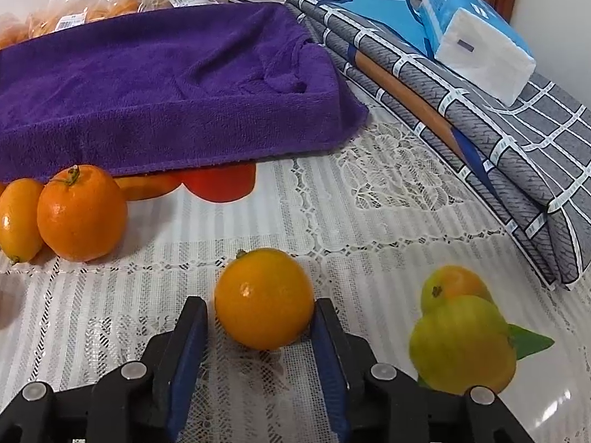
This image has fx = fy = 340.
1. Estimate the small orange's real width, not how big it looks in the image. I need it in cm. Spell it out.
three centimetres
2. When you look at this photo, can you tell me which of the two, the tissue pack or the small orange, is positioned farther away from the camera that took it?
the tissue pack
